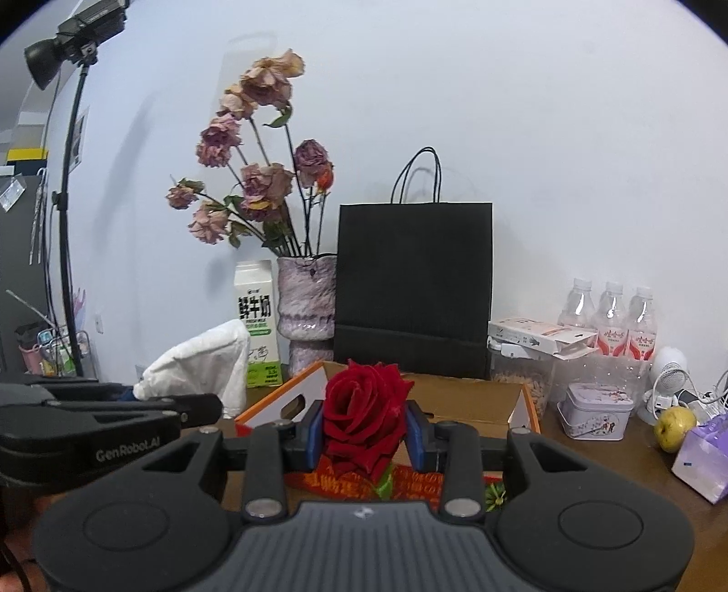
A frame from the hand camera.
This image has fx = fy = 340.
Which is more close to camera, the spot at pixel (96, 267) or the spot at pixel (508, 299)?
spot at pixel (508, 299)
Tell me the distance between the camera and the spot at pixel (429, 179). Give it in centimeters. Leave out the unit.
56.3
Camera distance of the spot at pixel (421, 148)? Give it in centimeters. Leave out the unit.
55.2
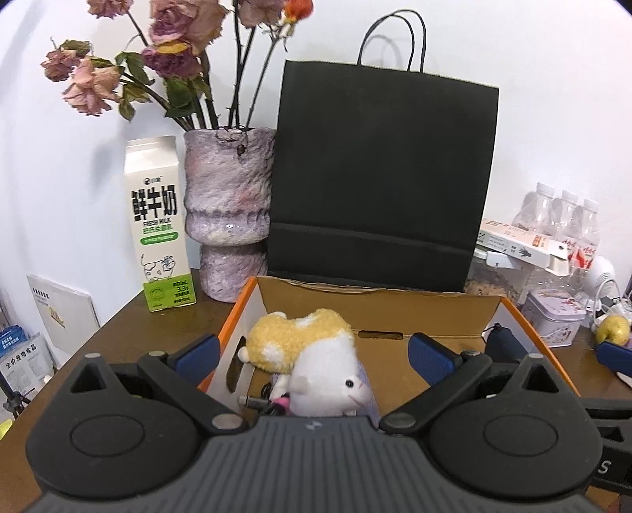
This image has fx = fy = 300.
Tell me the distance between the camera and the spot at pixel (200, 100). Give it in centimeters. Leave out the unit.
32.2
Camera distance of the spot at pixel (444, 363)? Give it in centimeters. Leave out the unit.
10.2
